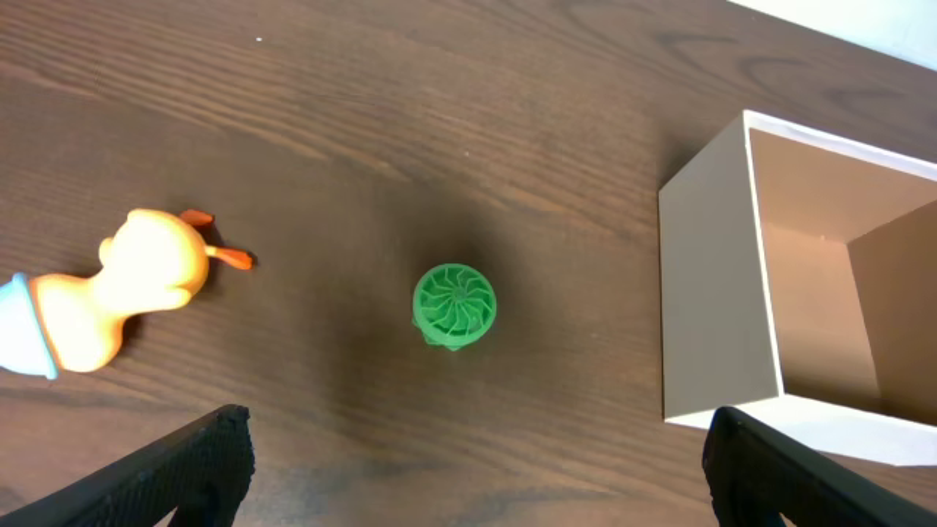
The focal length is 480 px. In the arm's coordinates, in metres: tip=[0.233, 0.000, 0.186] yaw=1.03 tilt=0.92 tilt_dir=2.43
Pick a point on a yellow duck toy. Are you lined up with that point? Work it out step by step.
Yellow duck toy: at (66, 312)
Spot straight below the gripper: (392, 467)
Offset right in the picture ≈ -0.167 m
Offset up in the picture ≈ 0.066 m
Picture right, in the arm's axes = (cos(yaw), sin(yaw)) = (cos(1.03), sin(1.03)) = (0.515, 0.857)
Picture up, in the arm's axes = (-sin(yaw), cos(yaw)) = (-0.857, 0.515)
Move = offset right · picture right + offset up · picture up = -0.167 · (0.515, 0.857) + 0.066 · (-0.857, 0.515) = (-0.143, -0.109) m
New position = tip + move = (0.233, 0.000) + (-0.143, -0.109) = (0.090, -0.109) m
Distance to move = √((-0.143)² + (-0.109)²) = 0.180 m
Lined up (within 0.02 m)? 0.180 ≥ 0.02, so no
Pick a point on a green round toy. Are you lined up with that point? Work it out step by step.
Green round toy: at (454, 294)
Spot straight below the gripper: (392, 467)
Offset right in the picture ≈ 0.028 m
Offset up in the picture ≈ 0.096 m
Picture right, in the arm's axes = (cos(yaw), sin(yaw)) = (cos(1.03), sin(1.03)) = (0.515, 0.857)
Picture up, in the arm's axes = (-sin(yaw), cos(yaw)) = (-0.857, 0.515)
Move = offset right · picture right + offset up · picture up = 0.028 · (0.515, 0.857) + 0.096 · (-0.857, 0.515) = (-0.068, 0.073) m
New position = tip + move = (0.233, 0.000) + (-0.068, 0.073) = (0.165, 0.073) m
Distance to move = √((-0.068)² + 0.073²) = 0.100 m
Lined up (within 0.02 m)? 0.100 ≥ 0.02, so no
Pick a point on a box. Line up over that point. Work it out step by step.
Box: at (798, 210)
Spot straight below the gripper: (392, 467)
Offset right in the picture ≈ 0.305 m
Offset up in the picture ≈ 0.191 m
Picture right, in the arm's axes = (cos(yaw), sin(yaw)) = (cos(1.03), sin(1.03)) = (0.515, 0.857)
Picture up, in the arm's axes = (-sin(yaw), cos(yaw)) = (-0.857, 0.515)
Move = offset right · picture right + offset up · picture up = 0.305 · (0.515, 0.857) + 0.191 · (-0.857, 0.515) = (-0.007, 0.360) m
New position = tip + move = (0.233, 0.000) + (-0.007, 0.360) = (0.226, 0.360) m
Distance to move = √((-0.007)² + 0.360²) = 0.360 m
Lined up before the move (within 0.02 m)? 0.360 ≥ 0.02, so no
